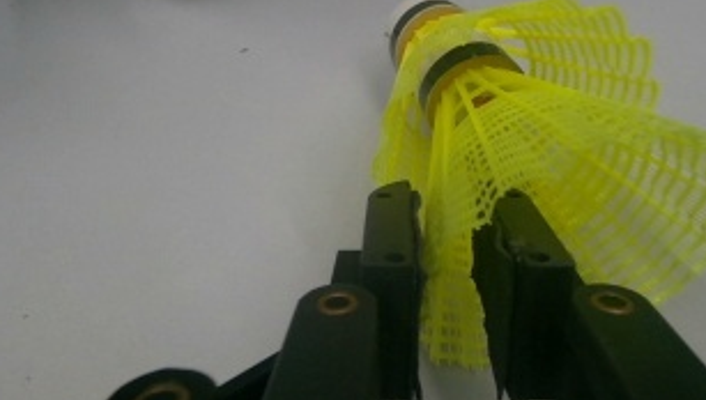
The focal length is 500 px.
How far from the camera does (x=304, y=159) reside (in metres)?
0.148

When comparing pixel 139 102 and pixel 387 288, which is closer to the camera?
pixel 387 288

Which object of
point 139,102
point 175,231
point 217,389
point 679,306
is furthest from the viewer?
point 139,102

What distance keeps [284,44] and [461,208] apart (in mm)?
119

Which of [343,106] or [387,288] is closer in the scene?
[387,288]

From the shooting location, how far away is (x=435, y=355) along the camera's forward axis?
0.094 m

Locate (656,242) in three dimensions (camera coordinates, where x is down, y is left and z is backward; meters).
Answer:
(0.011, -0.075, -0.117)

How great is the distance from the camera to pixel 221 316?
12.4 cm

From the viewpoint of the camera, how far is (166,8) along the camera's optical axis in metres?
0.196

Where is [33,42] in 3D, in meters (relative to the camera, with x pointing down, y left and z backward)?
(-0.058, 0.116, -0.192)

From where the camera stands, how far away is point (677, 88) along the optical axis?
14.9cm

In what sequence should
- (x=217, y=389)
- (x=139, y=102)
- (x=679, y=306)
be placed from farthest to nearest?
(x=139, y=102), (x=679, y=306), (x=217, y=389)

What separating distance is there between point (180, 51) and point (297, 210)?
3.27 inches

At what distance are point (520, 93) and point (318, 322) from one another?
0.053 metres

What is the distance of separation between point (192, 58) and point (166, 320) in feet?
0.313

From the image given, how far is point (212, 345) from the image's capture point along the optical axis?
12.0cm

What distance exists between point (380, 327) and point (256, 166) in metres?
0.087

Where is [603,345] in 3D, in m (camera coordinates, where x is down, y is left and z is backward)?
(0.017, -0.030, -0.056)

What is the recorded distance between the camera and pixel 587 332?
60mm

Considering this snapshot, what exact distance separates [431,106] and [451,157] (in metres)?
0.017

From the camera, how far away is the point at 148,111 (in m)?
0.166

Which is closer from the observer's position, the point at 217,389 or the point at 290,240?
the point at 217,389

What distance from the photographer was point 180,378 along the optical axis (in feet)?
0.199
